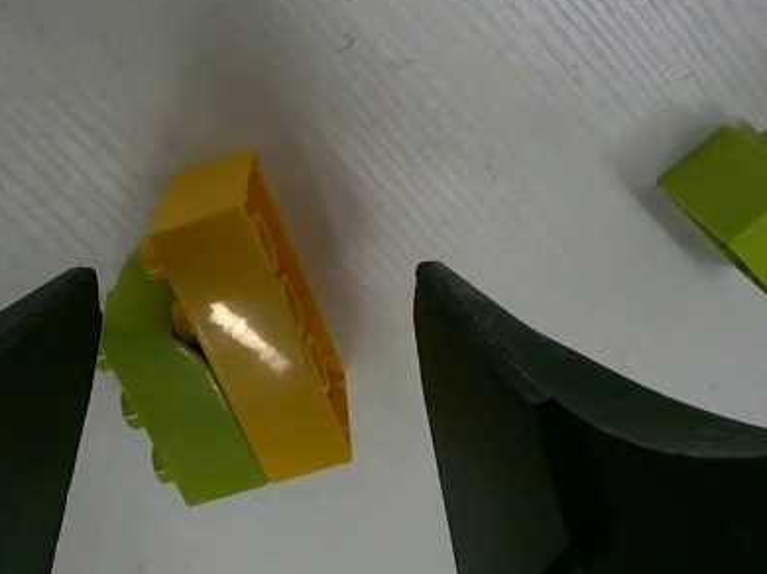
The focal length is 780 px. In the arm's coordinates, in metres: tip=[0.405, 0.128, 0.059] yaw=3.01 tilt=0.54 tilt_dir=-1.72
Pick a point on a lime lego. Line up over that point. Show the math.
Lime lego: at (166, 407)
Where the gripper would land: (255, 280)
Error right in the picture ≈ -0.019 m
Error up in the picture ≈ -0.030 m
Picture right, in the arm's axes = (cos(yaw), sin(yaw)) = (cos(3.01), sin(3.01)) = (-0.991, 0.131)
Picture up, in the arm's axes = (-sin(yaw), cos(yaw)) = (-0.131, -0.991)
Move = error right × picture right + error up × picture up = -0.019 × (-0.991, 0.131) + (-0.030) × (-0.131, -0.991) = (0.023, 0.027) m
Target = tip + move = (0.405, 0.128) + (0.023, 0.027) = (0.428, 0.155) m
Distance to move = √(0.023² + 0.027²) = 0.035 m
Lined up before the move (within 0.02 m)? 0.035 ≥ 0.02, so no
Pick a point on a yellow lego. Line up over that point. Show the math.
Yellow lego: at (240, 313)
Where the gripper would land: (255, 280)
Error right in the picture ≈ -0.003 m
Error up in the picture ≈ -0.007 m
Picture right, in the arm's axes = (cos(yaw), sin(yaw)) = (cos(3.01), sin(3.01)) = (-0.991, 0.131)
Picture up, in the arm's axes = (-sin(yaw), cos(yaw)) = (-0.131, -0.991)
Move = error right × picture right + error up × picture up = -0.003 × (-0.991, 0.131) + (-0.007) × (-0.131, -0.991) = (0.004, 0.007) m
Target = tip + move = (0.405, 0.128) + (0.004, 0.007) = (0.409, 0.135) m
Distance to move = √(0.004² + 0.007²) = 0.008 m
Lined up before the move (within 0.02 m)? 0.008 < 0.02, so yes
